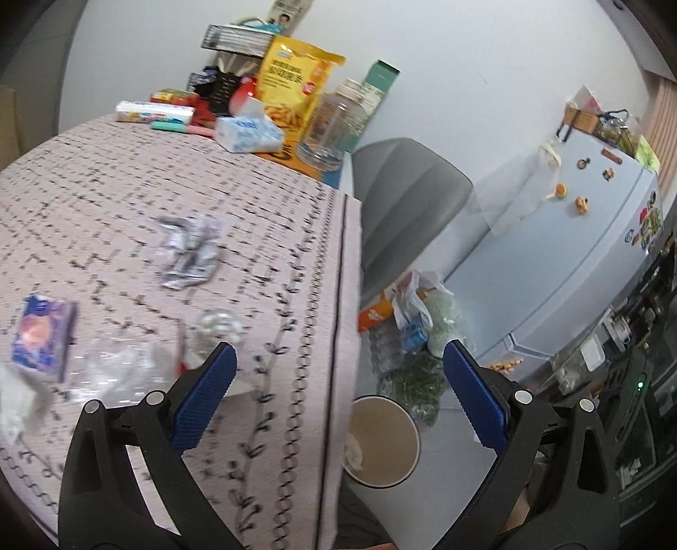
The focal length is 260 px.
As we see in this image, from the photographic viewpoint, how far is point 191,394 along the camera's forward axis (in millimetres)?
68

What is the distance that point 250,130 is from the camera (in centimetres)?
44.7

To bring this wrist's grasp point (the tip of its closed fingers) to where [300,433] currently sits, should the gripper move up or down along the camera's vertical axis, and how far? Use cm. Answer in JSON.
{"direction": "down", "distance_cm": 9.3}

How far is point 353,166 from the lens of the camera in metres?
0.909

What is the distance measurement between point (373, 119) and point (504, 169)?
0.592 meters

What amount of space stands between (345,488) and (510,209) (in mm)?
1128

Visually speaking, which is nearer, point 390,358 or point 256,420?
point 256,420

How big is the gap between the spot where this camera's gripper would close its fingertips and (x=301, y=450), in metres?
0.113

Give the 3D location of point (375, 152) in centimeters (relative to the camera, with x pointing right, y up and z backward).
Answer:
(13.7, 43.6, -88.5)

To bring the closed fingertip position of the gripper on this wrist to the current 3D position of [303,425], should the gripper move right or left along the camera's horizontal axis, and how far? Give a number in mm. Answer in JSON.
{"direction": "left", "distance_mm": 28}

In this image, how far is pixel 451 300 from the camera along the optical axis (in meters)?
1.008

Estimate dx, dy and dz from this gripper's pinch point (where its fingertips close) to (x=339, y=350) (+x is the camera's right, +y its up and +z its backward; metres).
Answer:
(0.001, -0.045, -0.125)

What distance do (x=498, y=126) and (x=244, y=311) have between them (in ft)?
3.654

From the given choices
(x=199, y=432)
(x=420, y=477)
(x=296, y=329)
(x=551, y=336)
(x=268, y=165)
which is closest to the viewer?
(x=199, y=432)

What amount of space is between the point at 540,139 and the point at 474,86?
393 mm

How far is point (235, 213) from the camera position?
32.9cm

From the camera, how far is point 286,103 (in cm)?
56.7

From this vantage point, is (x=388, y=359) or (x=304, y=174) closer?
(x=304, y=174)

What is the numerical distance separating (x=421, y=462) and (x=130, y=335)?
1234 millimetres

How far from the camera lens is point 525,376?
1.007 meters

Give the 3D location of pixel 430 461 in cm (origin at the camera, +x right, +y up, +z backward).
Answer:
(43.3, -88.8, -91.8)

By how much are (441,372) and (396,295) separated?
43.4 cm

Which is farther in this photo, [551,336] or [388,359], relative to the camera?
[388,359]

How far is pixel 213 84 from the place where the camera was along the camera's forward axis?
0.636m

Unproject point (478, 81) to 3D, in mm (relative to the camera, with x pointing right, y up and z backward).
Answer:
(536, 724, -685)

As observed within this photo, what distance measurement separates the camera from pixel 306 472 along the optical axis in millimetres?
152

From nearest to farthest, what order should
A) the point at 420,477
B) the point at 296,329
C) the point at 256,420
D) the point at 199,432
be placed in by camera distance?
the point at 199,432 → the point at 256,420 → the point at 296,329 → the point at 420,477
